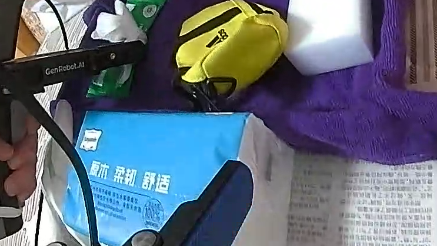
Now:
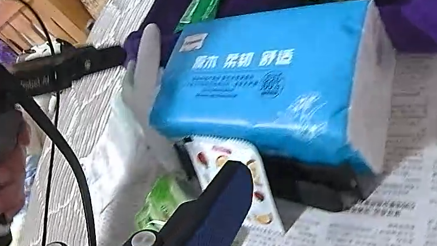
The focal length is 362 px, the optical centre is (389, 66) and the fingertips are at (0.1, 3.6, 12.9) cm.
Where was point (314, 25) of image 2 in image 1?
[192, 142]
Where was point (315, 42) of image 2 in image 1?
[191, 167]
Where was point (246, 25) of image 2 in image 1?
[134, 128]
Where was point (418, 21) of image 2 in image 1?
[313, 125]
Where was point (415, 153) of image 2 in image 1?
out of view
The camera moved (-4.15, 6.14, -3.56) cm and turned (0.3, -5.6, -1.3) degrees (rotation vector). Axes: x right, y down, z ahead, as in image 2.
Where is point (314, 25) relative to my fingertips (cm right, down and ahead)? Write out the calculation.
Match in image 1: (192, 142)
Lens distortion: too large to triangulate
Depth by eye ≈ 20.1 cm
Right of the camera = (x − centre x) × depth ÷ focal length = (314 − 389) × 20.1 ÷ 362 = -4.2 cm
Down from the camera = (y − centre y) × depth ÷ focal length = (25 − 66) × 20.1 ÷ 362 = -2.3 cm
From the fingertips = (right, down, depth) − fingertips = (-4.2, -2.3, 20.1) − (0.1, 3.6, 12.9) = (-4.3, -5.9, 7.2) cm
Between the fingers? no
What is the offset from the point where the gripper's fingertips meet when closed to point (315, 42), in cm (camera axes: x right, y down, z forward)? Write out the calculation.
Match in image 1: (191, 167)
Lens distortion: too large to triangulate
Depth by eye ≈ 19.4 cm
Right of the camera = (x − centre x) × depth ÷ focal length = (315 − 389) × 19.4 ÷ 362 = -4.0 cm
Down from the camera = (y − centre y) × depth ÷ focal length = (42 − 66) × 19.4 ÷ 362 = -1.3 cm
From the fingertips = (right, down, depth) − fingertips = (-4.0, -1.3, 19.4) − (0.1, 3.6, 12.9) = (-4.1, -4.9, 6.5) cm
Between the fingers? no
